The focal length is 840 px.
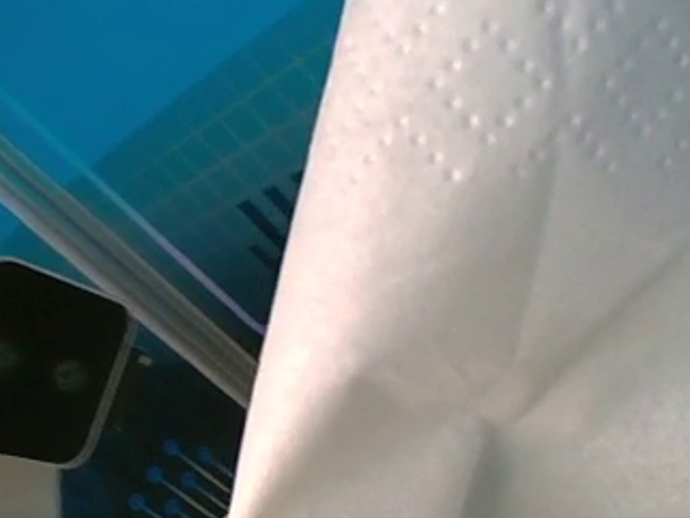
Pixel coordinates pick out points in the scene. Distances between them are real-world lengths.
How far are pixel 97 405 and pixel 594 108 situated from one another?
0.508ft

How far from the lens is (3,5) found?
2.459 feet

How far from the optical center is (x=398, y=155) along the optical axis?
3.20 inches

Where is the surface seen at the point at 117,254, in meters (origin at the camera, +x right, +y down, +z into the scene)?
(-0.250, -0.003, 0.949)

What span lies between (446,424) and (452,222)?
0.82 inches

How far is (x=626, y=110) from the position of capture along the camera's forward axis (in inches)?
3.04

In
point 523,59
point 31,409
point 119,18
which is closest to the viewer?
point 523,59

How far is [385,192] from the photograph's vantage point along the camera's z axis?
0.269ft

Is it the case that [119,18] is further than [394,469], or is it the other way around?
[119,18]

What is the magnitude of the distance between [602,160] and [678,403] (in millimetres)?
29

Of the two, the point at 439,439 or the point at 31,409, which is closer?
the point at 439,439

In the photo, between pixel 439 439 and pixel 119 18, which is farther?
pixel 119 18

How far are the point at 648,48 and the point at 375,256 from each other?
0.101 ft

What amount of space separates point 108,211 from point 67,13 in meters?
0.24

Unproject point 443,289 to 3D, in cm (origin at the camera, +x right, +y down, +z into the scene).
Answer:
(1.0, 0.3, 8.2)

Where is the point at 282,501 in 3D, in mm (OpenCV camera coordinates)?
(-6, 24, 81)

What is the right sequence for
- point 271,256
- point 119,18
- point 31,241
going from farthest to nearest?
point 31,241, point 271,256, point 119,18

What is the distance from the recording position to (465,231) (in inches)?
3.16

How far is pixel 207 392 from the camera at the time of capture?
1007 mm

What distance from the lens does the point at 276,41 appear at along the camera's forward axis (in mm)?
644

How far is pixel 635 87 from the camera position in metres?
0.08

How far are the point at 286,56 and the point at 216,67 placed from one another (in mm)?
72

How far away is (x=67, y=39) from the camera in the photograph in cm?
74.5
